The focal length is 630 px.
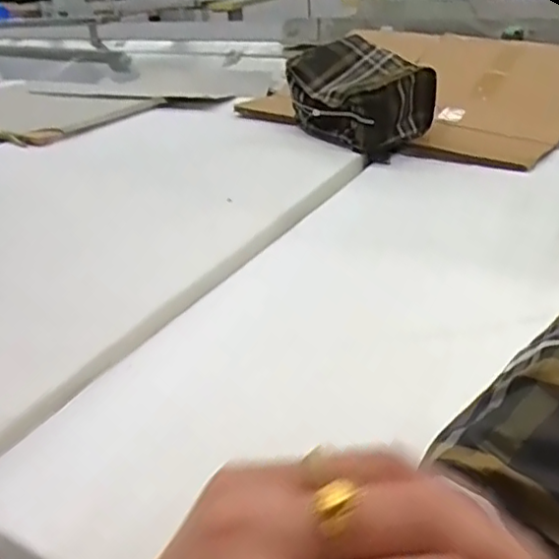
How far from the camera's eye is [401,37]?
156.9 cm

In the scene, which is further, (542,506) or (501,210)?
(501,210)

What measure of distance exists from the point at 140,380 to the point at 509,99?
96.9 centimetres

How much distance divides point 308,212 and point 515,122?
21.50 inches

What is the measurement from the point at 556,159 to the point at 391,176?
0.265m

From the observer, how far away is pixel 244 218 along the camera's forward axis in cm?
85.5

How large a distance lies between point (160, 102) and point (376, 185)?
29.01 inches

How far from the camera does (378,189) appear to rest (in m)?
0.965

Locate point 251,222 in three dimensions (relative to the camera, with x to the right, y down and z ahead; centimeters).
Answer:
(-3.8, -7.6, 85.1)

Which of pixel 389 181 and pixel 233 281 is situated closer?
pixel 233 281

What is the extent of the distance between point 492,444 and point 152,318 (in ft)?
1.421

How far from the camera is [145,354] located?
2.048 ft

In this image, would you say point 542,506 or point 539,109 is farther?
point 539,109

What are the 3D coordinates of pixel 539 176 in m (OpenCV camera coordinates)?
(0.389, -0.154, 0.940)

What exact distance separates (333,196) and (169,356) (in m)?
0.448

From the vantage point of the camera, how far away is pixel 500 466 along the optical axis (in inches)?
10.41

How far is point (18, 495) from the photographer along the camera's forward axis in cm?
51.2

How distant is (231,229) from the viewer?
81.5cm

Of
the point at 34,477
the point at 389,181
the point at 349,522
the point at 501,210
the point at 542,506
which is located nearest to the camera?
the point at 349,522

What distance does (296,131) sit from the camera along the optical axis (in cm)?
123.0

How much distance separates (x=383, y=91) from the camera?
1075 mm

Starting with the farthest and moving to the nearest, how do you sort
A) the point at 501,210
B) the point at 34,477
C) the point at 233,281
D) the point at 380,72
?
the point at 380,72 → the point at 501,210 → the point at 233,281 → the point at 34,477

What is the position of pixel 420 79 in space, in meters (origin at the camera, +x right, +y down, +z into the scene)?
(0.246, -0.349, 1.096)
